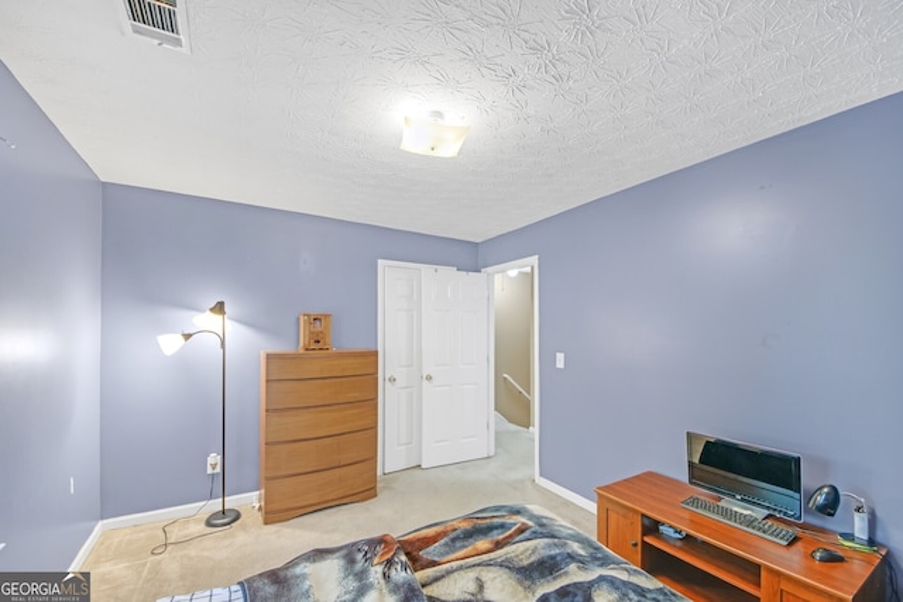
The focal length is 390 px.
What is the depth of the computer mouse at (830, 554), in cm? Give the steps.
Opposite edges: (811, 553), (844, 557)
Physical span ≈ 13.6 cm
Span in the image = √((844 - 811)² + (557 - 553)²) = 33 px
Depth = focal length · physical span / span in the image = 390 · 13.6 / 33 = 160.7 cm
